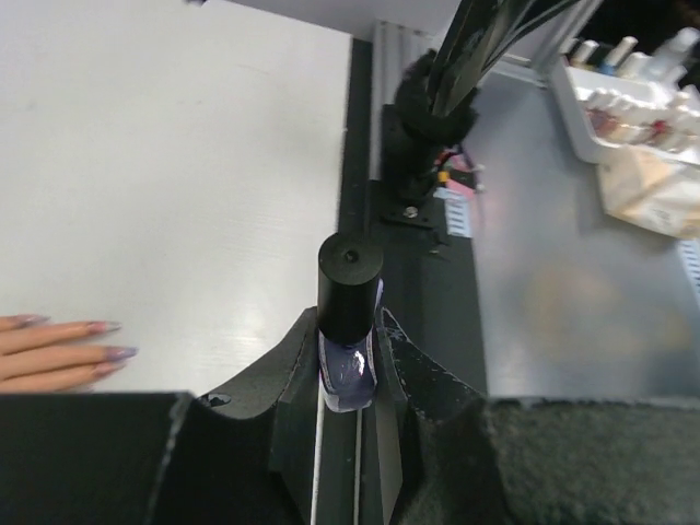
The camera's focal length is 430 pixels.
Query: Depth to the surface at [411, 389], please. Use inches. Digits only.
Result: 3.3
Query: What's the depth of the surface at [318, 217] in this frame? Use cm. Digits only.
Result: 48.5
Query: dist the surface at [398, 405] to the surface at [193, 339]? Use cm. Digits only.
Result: 34.9
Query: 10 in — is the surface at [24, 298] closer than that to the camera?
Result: No.
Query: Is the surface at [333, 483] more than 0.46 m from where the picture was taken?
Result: No.
